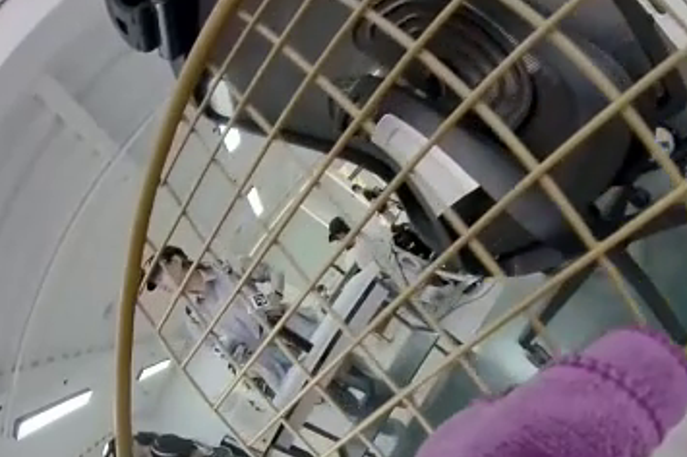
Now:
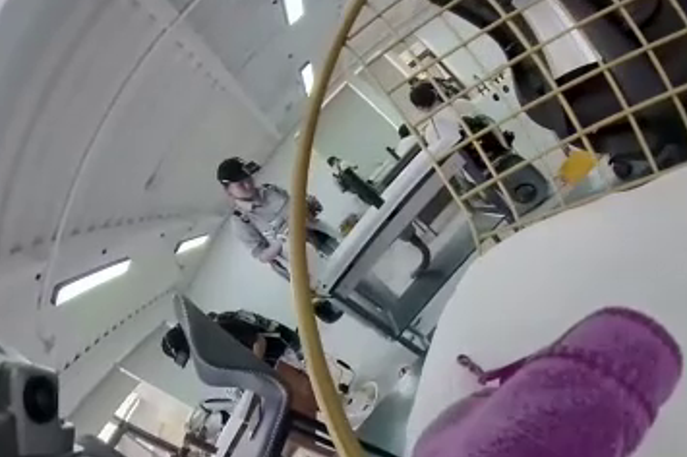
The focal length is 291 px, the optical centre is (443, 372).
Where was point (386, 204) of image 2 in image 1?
[313, 349]
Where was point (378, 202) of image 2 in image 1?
[305, 348]
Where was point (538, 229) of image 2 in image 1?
out of view
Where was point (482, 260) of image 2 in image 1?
out of view
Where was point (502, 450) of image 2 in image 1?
on the gripper
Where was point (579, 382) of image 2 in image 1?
on the gripper
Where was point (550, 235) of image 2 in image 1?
out of view
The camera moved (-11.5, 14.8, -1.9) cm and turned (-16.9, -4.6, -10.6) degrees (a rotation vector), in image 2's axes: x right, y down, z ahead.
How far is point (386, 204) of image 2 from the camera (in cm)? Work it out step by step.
Same point in image 1: (313, 349)
Lens distortion: too large to triangulate
Estimated depth ≈ 85.8 cm
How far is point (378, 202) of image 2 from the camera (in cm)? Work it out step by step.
Same point in image 1: (305, 348)
Lens distortion: too large to triangulate
Estimated depth ≈ 86.5 cm
